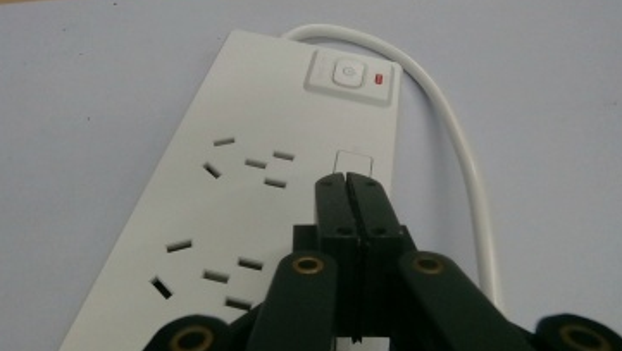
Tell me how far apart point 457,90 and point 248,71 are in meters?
0.119

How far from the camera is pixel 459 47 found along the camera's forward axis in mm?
235

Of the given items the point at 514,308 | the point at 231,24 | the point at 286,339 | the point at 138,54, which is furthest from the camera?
the point at 231,24

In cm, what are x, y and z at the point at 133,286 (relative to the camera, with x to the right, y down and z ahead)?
(-5.2, 3.3, 10.9)

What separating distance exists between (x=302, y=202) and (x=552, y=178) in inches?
5.15

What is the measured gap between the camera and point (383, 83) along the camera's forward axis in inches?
6.63

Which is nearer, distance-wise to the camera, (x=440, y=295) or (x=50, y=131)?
(x=440, y=295)

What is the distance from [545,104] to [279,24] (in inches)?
6.32

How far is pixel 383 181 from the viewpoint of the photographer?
141 millimetres

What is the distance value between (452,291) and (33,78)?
214 mm

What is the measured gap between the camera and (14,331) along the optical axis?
121mm

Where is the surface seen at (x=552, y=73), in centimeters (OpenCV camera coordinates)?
(14.7, -6.2, 22.9)

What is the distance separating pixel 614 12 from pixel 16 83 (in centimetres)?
38.6

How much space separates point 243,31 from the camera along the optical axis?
18.2 cm

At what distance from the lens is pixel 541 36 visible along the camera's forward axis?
0.821 ft

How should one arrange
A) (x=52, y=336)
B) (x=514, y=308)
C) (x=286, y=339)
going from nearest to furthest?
(x=286, y=339), (x=52, y=336), (x=514, y=308)

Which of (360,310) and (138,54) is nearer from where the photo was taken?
(360,310)

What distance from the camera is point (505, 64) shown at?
0.753ft

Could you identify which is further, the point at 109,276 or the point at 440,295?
the point at 109,276

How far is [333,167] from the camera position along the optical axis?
14.1 centimetres

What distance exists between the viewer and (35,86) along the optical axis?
0.596 feet

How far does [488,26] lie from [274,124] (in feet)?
0.604

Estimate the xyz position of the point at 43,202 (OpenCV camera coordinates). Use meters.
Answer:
(-0.108, 0.011, 0.148)
